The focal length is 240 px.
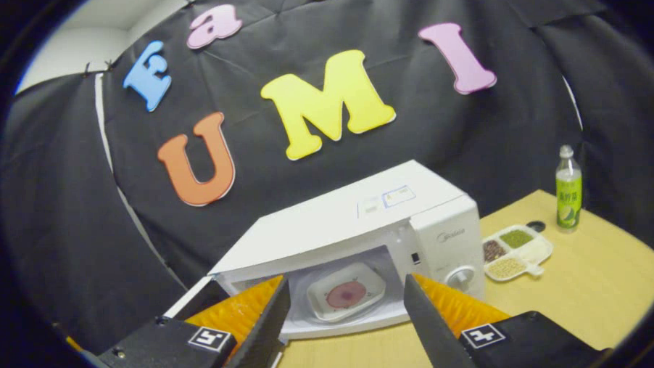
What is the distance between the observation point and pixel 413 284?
0.120 metres

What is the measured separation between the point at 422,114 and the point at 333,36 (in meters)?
0.400

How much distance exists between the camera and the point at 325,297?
1.390 ft

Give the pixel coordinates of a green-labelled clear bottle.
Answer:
(568, 190)

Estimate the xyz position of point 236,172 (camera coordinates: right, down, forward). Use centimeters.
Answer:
(-28.8, -4.3, 69.9)

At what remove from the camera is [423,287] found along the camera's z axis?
0.115m

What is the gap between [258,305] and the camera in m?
0.104

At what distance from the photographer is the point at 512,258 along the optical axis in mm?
337

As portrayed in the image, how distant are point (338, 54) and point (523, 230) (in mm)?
756

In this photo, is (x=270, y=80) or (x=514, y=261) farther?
(x=270, y=80)

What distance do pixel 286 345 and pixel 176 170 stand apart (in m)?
0.723

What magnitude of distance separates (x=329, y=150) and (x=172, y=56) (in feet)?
2.551

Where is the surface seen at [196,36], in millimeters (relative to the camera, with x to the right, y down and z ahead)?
(-489, -618, 582)

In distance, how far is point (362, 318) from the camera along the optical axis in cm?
35.2

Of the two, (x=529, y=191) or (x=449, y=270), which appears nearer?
(x=449, y=270)

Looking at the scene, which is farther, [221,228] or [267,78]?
[221,228]

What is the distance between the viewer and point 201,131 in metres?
0.676

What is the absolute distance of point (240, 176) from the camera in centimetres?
70.0
